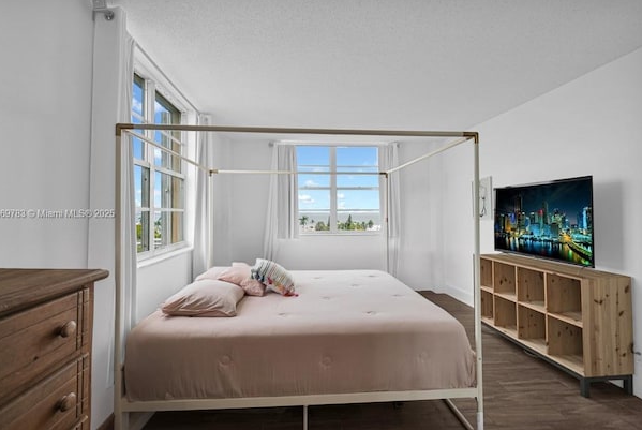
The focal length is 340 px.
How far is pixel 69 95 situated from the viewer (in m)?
1.75

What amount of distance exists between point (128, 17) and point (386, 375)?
8.72 ft

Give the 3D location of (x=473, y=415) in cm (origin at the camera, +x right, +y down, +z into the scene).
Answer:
(101, 133, 226)

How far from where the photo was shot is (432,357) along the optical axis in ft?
6.58

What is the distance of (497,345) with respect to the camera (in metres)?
3.43

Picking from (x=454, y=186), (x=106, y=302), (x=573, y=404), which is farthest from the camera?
(x=454, y=186)

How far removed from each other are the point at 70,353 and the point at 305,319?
1405mm

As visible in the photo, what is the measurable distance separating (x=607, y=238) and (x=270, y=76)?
306 centimetres

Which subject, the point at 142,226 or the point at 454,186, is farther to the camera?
the point at 454,186

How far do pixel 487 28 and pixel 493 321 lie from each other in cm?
284

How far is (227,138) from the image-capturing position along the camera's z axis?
5027mm

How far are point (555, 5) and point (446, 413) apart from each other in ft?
8.55

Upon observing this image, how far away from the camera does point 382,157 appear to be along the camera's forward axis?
5.50 m

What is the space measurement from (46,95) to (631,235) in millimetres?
3809

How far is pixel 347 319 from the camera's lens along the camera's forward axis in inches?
84.0

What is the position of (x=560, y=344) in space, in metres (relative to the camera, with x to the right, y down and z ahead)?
(2.02, 1.10, 2.88)

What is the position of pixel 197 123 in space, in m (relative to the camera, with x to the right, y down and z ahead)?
(-1.37, -1.01, 3.76)

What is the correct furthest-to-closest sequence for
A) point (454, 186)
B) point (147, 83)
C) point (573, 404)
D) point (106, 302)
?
point (454, 186) → point (147, 83) → point (573, 404) → point (106, 302)

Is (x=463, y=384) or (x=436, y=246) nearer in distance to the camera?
(x=463, y=384)

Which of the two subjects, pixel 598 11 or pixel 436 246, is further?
pixel 436 246

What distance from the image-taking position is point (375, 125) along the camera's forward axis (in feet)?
14.8

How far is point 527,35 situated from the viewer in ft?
7.49

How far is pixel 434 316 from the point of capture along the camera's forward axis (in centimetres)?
216
